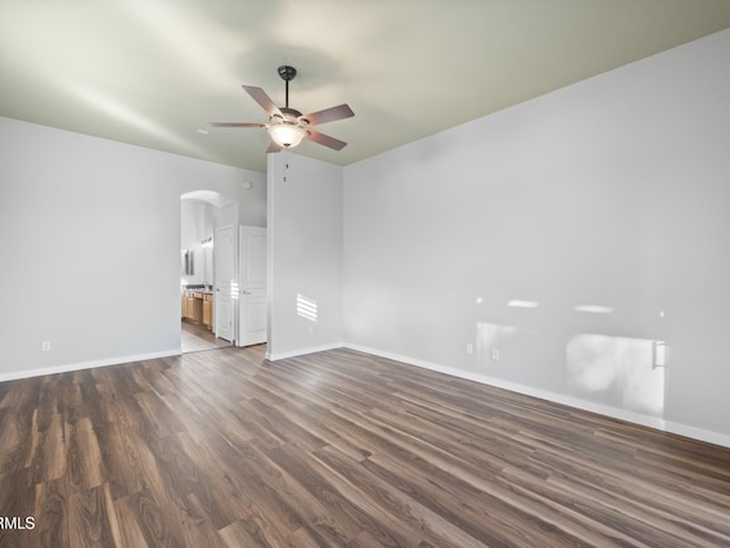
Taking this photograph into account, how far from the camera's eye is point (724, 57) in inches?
112

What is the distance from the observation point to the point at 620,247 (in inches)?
131

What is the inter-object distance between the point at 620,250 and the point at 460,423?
222cm

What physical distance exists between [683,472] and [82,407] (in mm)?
5148

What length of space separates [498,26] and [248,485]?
3.78 metres

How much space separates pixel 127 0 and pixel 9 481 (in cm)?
330

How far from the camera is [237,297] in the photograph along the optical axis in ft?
20.4

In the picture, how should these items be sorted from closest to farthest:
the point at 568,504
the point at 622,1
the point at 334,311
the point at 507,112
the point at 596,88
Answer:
the point at 568,504, the point at 622,1, the point at 596,88, the point at 507,112, the point at 334,311

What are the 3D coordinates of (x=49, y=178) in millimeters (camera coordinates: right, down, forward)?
(-4227, -1283, 4462)

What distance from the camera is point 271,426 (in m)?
3.04

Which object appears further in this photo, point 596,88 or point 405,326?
point 405,326

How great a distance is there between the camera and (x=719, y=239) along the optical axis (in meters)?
2.86

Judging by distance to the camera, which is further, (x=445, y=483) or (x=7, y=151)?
(x=7, y=151)

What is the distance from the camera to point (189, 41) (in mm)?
2749

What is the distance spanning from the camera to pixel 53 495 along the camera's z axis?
6.68 feet

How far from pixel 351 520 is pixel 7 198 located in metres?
5.49

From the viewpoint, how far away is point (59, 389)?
389 centimetres

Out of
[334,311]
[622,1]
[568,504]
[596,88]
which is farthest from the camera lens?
[334,311]

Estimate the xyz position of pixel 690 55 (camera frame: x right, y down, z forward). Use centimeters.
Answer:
(272, -183, 296)

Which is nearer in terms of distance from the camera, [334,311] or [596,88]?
[596,88]

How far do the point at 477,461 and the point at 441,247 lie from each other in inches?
112

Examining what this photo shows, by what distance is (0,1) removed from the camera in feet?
7.65

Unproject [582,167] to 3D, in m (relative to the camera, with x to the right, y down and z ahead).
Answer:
(2.20, -1.07, 3.54)
